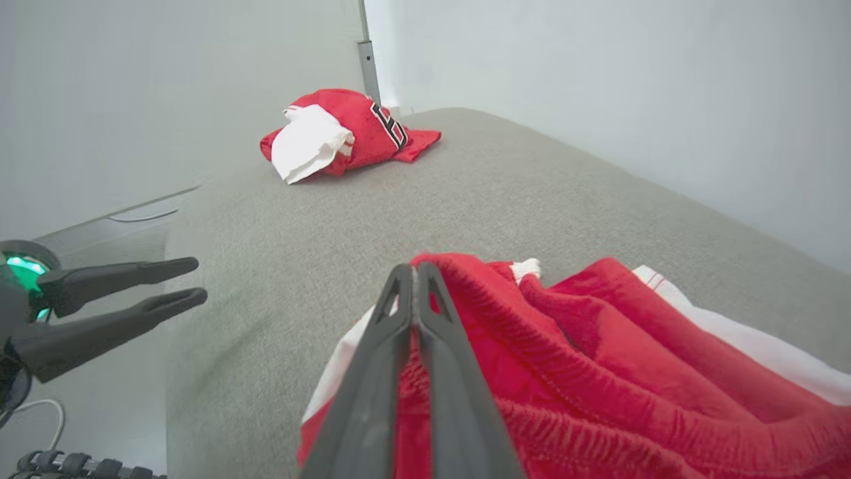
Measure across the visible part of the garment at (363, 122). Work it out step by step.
True span ≈ 9.0 cm
Edge pixels: (358, 93), (371, 164)
Span in pixels = √((371 − 358)² + (164 − 93)²) = 72 px
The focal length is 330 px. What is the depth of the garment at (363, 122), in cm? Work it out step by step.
Distance from the camera = focal length × true span / span in pixels = 330 × 9.0 / 72 = 41.2 cm
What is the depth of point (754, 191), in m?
0.400
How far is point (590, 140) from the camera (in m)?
0.574
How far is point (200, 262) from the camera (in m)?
0.327
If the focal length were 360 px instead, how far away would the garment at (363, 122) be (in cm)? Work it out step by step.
Distance from the camera = focal length × true span / span in pixels = 360 × 9.0 / 72 = 45.0 cm
